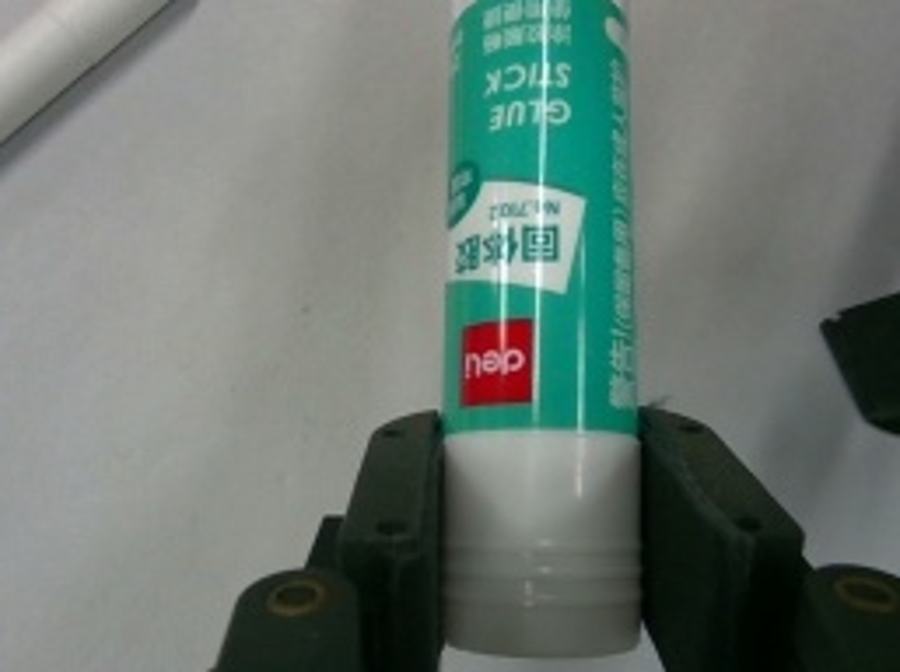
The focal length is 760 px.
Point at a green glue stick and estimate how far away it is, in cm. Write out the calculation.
Position in the image: (541, 551)
Endpoints: (446, 328), (635, 328)
Apparent size = 635 − 446 = 189 px
Physical size ≈ 2.1 cm
Distance = focal length × physical size ÷ apparent size = 760 × 2.1 ÷ 189 = 8.4 cm
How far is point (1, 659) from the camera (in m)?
0.141
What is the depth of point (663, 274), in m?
0.165
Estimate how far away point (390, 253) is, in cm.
15.9
